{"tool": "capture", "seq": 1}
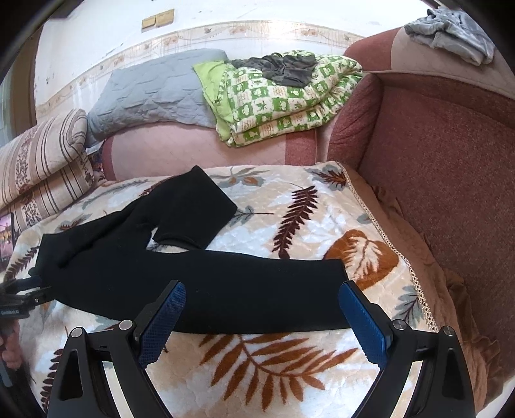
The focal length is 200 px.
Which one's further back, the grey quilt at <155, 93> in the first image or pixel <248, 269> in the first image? the grey quilt at <155, 93> in the first image
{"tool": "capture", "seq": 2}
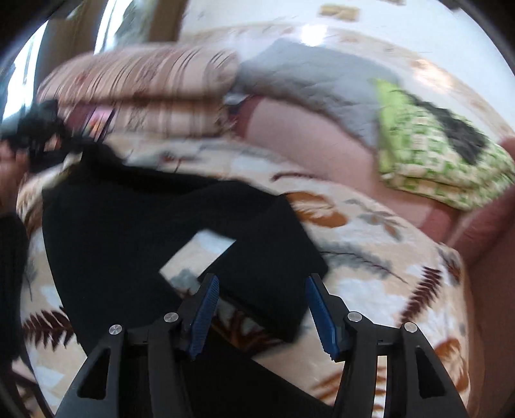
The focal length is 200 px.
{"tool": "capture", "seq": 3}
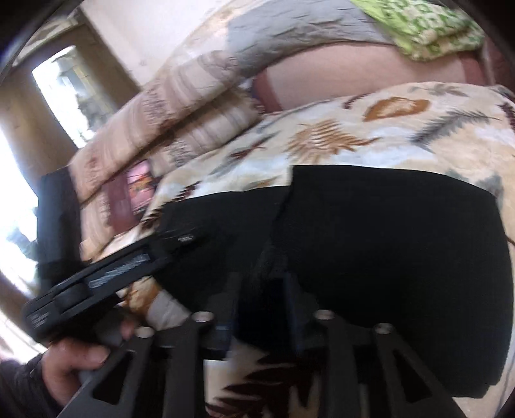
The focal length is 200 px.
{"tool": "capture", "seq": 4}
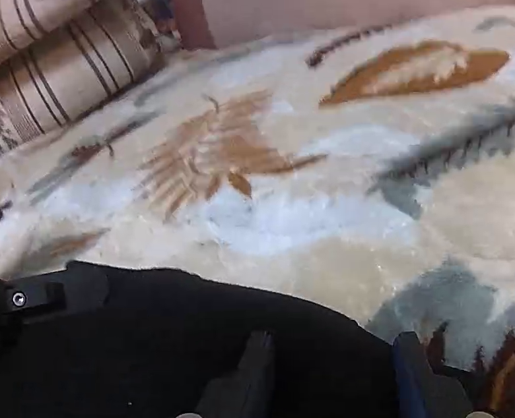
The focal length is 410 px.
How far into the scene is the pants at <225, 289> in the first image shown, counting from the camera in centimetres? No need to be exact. ~23 cm
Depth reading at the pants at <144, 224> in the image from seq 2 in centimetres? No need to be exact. ~23 cm
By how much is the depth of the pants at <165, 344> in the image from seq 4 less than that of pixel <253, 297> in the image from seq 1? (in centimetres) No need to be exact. 9 cm
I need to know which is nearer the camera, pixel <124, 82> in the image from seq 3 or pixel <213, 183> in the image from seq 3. pixel <213, 183> in the image from seq 3
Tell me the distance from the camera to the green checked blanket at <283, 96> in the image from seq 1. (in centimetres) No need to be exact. ~43 cm
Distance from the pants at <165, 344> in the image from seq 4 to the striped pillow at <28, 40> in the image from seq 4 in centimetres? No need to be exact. ~46 cm
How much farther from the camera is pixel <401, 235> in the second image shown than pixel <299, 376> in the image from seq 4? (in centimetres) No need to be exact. 25 cm
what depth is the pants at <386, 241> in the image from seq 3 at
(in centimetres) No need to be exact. ~11 cm
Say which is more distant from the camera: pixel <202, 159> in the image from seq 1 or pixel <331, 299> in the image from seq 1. pixel <202, 159> in the image from seq 1
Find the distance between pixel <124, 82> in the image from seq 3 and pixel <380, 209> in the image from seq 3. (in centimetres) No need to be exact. ~164 cm
